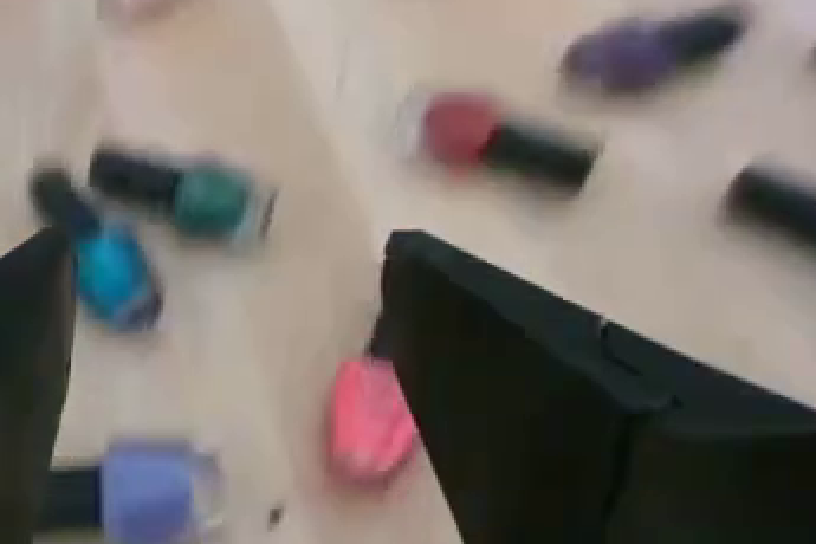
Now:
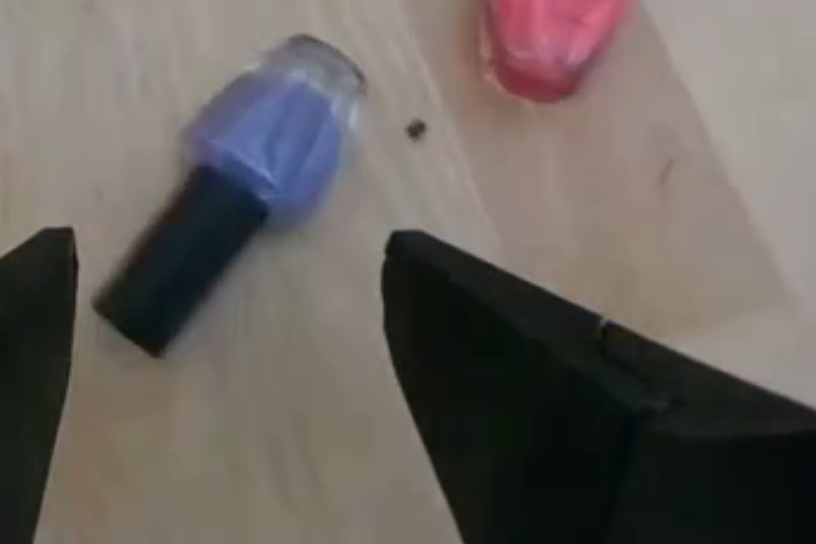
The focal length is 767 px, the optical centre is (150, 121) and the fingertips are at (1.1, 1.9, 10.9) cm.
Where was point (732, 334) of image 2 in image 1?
out of view
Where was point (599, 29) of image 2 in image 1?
[401, 445]
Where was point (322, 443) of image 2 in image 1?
out of view
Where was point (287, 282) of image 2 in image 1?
out of view
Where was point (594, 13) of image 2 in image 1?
[394, 431]
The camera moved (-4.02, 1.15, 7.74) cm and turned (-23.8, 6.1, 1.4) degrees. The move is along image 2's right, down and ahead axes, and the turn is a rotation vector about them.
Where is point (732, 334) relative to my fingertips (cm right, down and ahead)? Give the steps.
In image 1: out of view, so can't triangulate
Depth by eye ≈ 13.7 cm
Right of the camera = (x − centre x) × depth ÷ focal length = (732 − 150) × 13.7 ÷ 767 = 10.4 cm
Down from the camera = (y − centre y) × depth ÷ focal length = (334 − 121) × 13.7 ÷ 767 = 3.8 cm
Offset = (right, down, depth) − fingertips = (10.4, 3.8, 13.7) − (1.1, 1.9, 10.9) = (9.3, 1.9, 2.8) cm
Between the fingers? no
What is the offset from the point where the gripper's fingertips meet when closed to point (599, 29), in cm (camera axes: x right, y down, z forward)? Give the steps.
In image 1: (401, 445)
Lens distortion: small
With the camera's turn undone = (401, 445) rotated by (23.8, -6.1, -1.4) degrees = (300, 100)
Disparity in x = 300 − 599 = -299 px
Pixels from centre = 300 − 150 = 150 px
Depth = (focal length × move right − pixels from centre × move ahead) ÷ disparity = (767 × (-4.02) − 150 × 7.74) ÷ (-299) = (-3083.34 − 1161) ÷ (-299) = -4244.34 ÷ (-299) = 14.2 cm
Right of the camera = (x − centre x) × depth ÷ focal length = (599 − 150) × 14.2 ÷ 767 = 8.3 cm
Down from the camera = (y − centre y) × depth ÷ focal length = (29 − 121) × 14.2 ÷ 767 = -1.7 cm
Offset = (right, down, depth) − fingertips = (8.3, -1.7, 14.2) − (1.1, 1.9, 10.9) = (7.2, -3.6, 3.3) cm
Between the fingers? no
